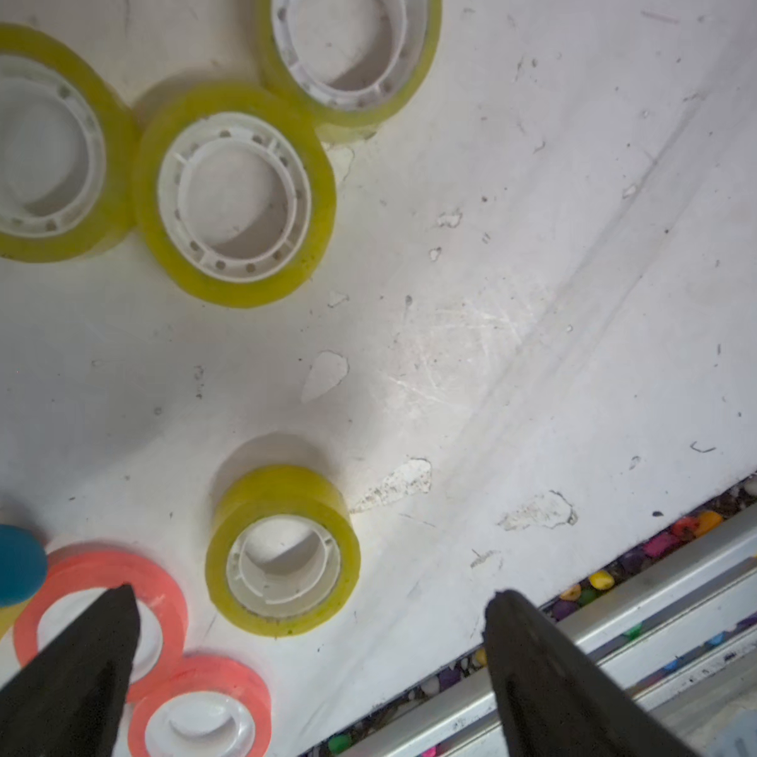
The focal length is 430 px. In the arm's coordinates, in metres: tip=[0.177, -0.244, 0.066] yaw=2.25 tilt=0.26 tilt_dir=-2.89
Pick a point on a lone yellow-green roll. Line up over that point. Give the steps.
Lone yellow-green roll: pixel (284, 489)
Going straight down, the gripper lands at: (305, 525)
Offset right in the image ≈ -0.006 m
Offset up in the image ≈ 0.009 m
Image right, in the arm's axes = (cos(yaw), sin(yaw)) = (cos(2.25), sin(2.25)) = (-0.628, 0.778)
Image up, in the arm's axes = (-sin(yaw), cos(yaw)) = (-0.778, -0.628)
Move = offset right × image right + offset up × image up = -0.006 × (-0.628, 0.778) + 0.009 × (-0.778, -0.628) = (-0.003, -0.010) m
Target = tip + move = (0.177, -0.244) + (-0.003, -0.010) = (0.174, -0.254) m
Distance to move = √((-0.003)² + (-0.010)²) = 0.010 m
Lined up to begin with (within 0.02 m)? 0.010 < 0.02, so yes
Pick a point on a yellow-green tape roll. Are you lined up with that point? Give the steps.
Yellow-green tape roll: pixel (282, 550)
Going straight down, the gripper lands at: (305, 525)
Offset right in the image ≈ -0.007 m
Offset up in the image ≈ -0.021 m
Image right, in the arm's axes = (cos(yaw), sin(yaw)) = (cos(2.25), sin(2.25)) = (-0.628, 0.778)
Image up, in the arm's axes = (-sin(yaw), cos(yaw)) = (-0.778, -0.628)
Move = offset right × image right + offset up × image up = -0.007 × (-0.628, 0.778) + (-0.021) × (-0.778, -0.628) = (0.021, 0.008) m
Target = tip + move = (0.177, -0.244) + (0.021, 0.008) = (0.198, -0.236) m
Distance to move = √(0.021² + 0.008²) = 0.022 m
Lined up (within 0.02 m)? 0.022 ≥ 0.02, so no
